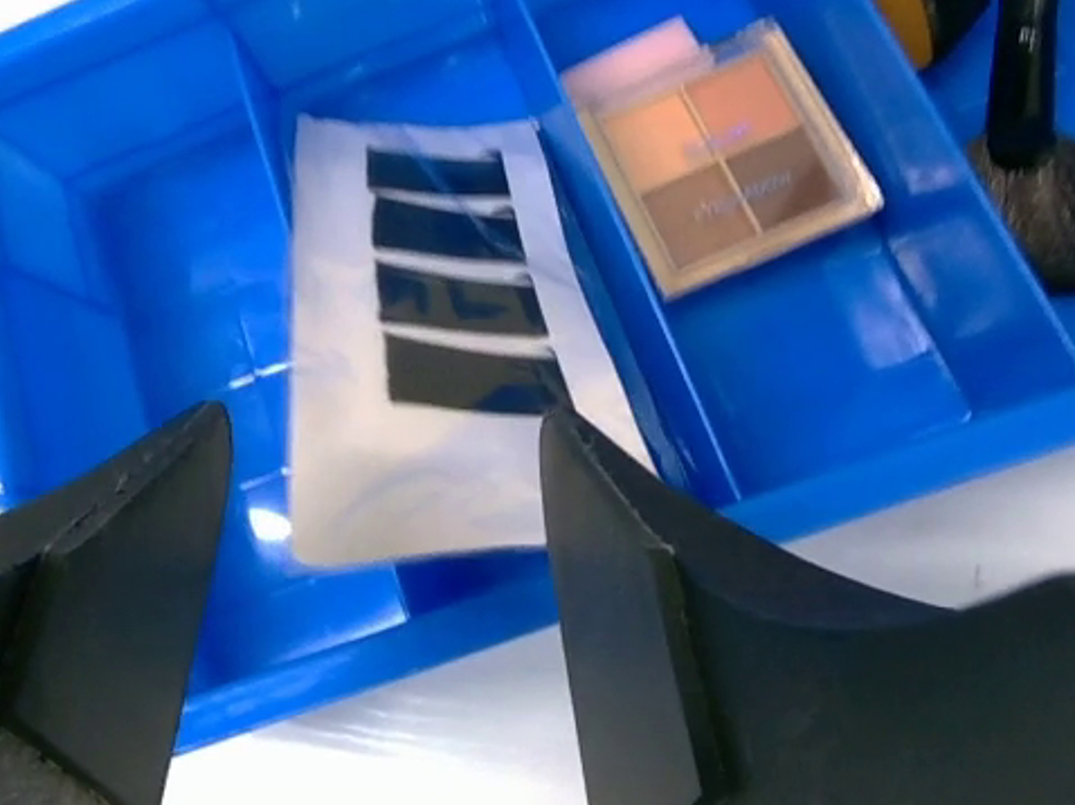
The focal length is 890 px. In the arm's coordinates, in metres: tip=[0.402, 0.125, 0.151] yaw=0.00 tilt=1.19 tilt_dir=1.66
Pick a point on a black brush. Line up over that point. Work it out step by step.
Black brush: at (1026, 7)
Going straight down, the gripper lands at: (435, 466)
Offset right in the image ≈ 0.157 m
Offset up in the image ≈ 0.127 m
Image right, in the arm's axes = (cos(yaw), sin(yaw)) = (cos(0.00), sin(0.00)) = (1.000, 0.000)
Image up, in the arm's axes = (-sin(yaw), cos(yaw)) = (0.000, 1.000)
Move = offset right × image right + offset up × image up = 0.157 × (1.000, 0.000) + 0.127 × (0.000, 1.000) = (0.157, 0.127) m
New position = tip + move = (0.402, 0.125) + (0.157, 0.127) = (0.559, 0.252) m
Length of the move = √(0.157² + 0.127²) = 0.202 m
Lined up before the move (within 0.02 m)? 0.202 ≥ 0.02, so no
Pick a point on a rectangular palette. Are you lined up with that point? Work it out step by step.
Rectangular palette: at (732, 163)
Going straight down, the gripper lands at: (435, 466)
Offset right in the image ≈ 0.078 m
Offset up in the image ≈ 0.095 m
Image right, in the arm's axes = (cos(yaw), sin(yaw)) = (cos(0.00), sin(0.00)) = (1.000, 0.000)
Image up, in the arm's axes = (-sin(yaw), cos(yaw)) = (0.000, 1.000)
Move = offset right × image right + offset up × image up = 0.078 × (1.000, 0.000) + 0.095 × (0.000, 1.000) = (0.078, 0.095) m
New position = tip + move = (0.402, 0.125) + (0.078, 0.095) = (0.480, 0.220) m
Length of the move = √(0.078² + 0.095²) = 0.123 m
Lined up (within 0.02 m)? 0.123 ≥ 0.02, so no
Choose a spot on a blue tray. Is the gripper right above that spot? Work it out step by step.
Blue tray: at (84, 207)
Going straight down, the gripper lands at: (435, 466)
Offset right in the image ≈ -0.139 m
Offset up in the image ≈ 0.102 m
Image right, in the arm's axes = (cos(yaw), sin(yaw)) = (cos(0.00), sin(0.00)) = (1.000, 0.000)
Image up, in the arm's axes = (-sin(yaw), cos(yaw)) = (0.000, 1.000)
Move = offset right × image right + offset up × image up = -0.139 × (1.000, 0.000) + 0.102 × (0.000, 1.000) = (-0.139, 0.102) m
New position = tip + move = (0.402, 0.125) + (-0.139, 0.102) = (0.263, 0.227) m
Length of the move = √((-0.139)² + 0.102²) = 0.172 m
Lined up (within 0.02 m)? 0.172 ≥ 0.02, so no
